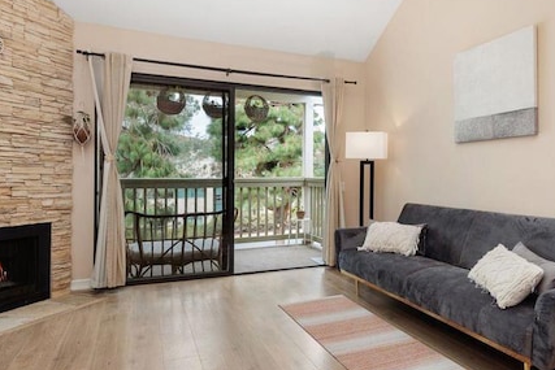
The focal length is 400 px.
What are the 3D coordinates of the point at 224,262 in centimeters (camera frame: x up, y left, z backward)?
(-83, 55, -440)

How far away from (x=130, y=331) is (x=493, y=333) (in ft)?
7.53

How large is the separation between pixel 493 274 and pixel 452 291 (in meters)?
0.27

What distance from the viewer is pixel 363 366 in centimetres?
224

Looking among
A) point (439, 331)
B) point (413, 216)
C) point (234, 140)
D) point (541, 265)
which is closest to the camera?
point (541, 265)

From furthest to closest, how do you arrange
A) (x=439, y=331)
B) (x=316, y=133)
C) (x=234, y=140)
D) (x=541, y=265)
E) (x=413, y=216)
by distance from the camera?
(x=316, y=133) → (x=234, y=140) → (x=413, y=216) → (x=439, y=331) → (x=541, y=265)

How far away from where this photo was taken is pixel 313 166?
5.78 metres

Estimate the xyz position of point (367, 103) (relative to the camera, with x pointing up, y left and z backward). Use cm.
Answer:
(102, -112, -484)

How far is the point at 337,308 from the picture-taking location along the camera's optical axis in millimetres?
3199

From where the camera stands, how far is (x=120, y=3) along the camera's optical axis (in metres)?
3.69

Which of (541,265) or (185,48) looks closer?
(541,265)

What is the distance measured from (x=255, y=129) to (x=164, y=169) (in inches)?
52.6

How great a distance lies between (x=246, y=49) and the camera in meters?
4.34

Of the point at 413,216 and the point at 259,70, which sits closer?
the point at 413,216

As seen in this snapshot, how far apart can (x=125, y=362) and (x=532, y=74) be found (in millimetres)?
3154

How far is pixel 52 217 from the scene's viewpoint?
12.2 feet

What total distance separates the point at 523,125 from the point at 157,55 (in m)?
3.33

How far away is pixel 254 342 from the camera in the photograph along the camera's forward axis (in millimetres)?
2622

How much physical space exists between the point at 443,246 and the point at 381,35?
2576 millimetres

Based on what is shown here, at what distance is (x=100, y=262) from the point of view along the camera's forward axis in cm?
383

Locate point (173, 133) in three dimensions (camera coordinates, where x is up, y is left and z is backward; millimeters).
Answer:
(532, 1033, -4207)

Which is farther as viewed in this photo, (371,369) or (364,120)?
(364,120)

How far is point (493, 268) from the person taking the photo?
2204mm
